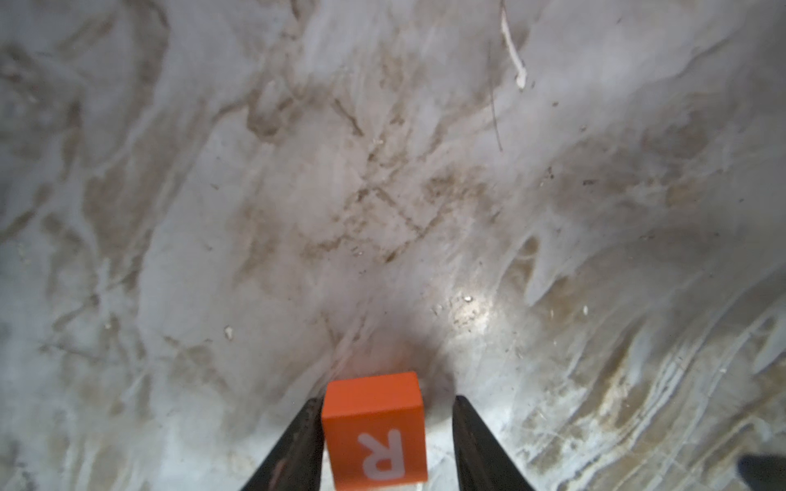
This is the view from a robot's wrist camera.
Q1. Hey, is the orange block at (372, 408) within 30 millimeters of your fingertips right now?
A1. Yes.

